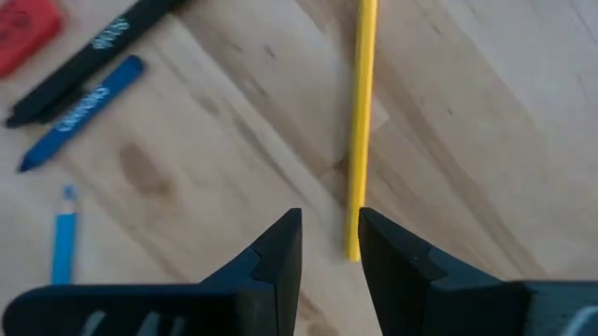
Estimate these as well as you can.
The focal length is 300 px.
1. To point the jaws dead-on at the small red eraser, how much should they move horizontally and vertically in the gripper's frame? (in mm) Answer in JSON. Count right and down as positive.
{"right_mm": -141, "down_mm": -73}
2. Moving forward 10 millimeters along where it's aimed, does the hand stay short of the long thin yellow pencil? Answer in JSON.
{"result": true}
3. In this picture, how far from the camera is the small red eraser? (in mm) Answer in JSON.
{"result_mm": 143}
